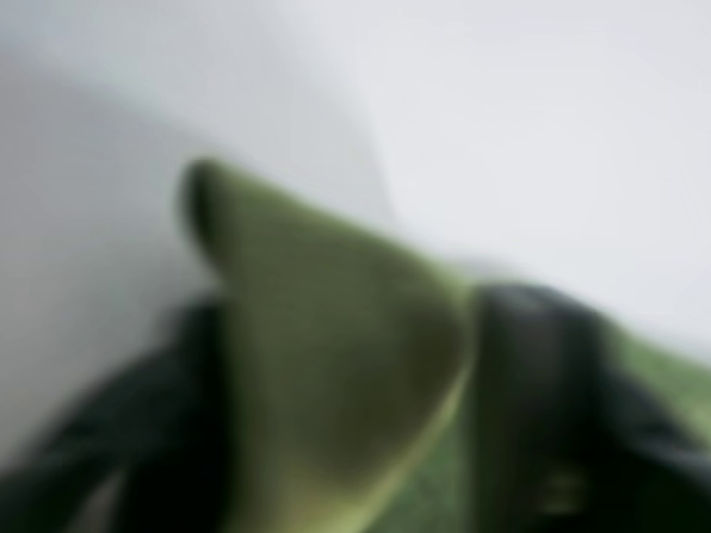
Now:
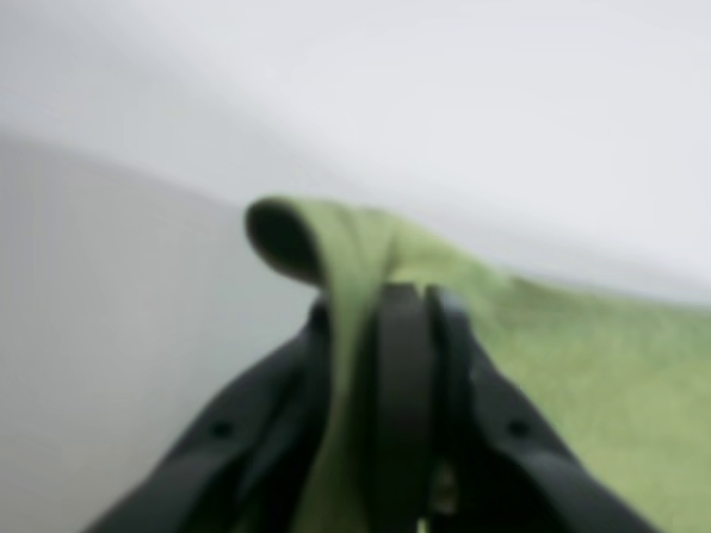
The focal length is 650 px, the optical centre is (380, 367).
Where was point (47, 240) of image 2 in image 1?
[24, 101]
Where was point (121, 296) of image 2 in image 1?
[127, 213]
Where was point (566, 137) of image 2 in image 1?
[705, 124]
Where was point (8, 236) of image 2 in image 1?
out of view
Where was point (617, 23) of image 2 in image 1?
out of view
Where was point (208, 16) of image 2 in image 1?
out of view
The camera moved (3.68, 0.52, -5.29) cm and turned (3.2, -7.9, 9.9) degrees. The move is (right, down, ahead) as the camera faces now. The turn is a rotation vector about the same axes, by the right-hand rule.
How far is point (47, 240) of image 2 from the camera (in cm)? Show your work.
Match in image 1: (24, 101)
Lens distortion: small
With the camera's turn undone = (24, 101) rotated by (-3.2, 7.9, -9.9) degrees = (105, 210)
Shift in x = 105 − 47 = 58 px
Pixels from centre = 105 − 380 = -275 px
Depth = (focal length × move right − pixels from centre × move ahead) / shift = (650 × 3.68 − (-275) × (-5.29)) / 58 = (2392 − 1454.75) / 58 = 937.25 / 58 = 16.2 cm
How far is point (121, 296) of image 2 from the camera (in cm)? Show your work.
Match in image 1: (127, 213)
Lens distortion: small
With the camera's turn undone = (127, 213) rotated by (-3.2, 7.9, -9.9) degrees = (209, 292)
Shift in x = 209 − 121 = 88 px
Pixels from centre = 209 − 380 = -171 px
Depth = (focal length × move right − pixels from centre × move ahead) / shift = (650 × 3.68 − (-171) × (-5.29)) / 88 = (2392 − 904.59) / 88 = 1487.41 / 88 = 16.9 cm
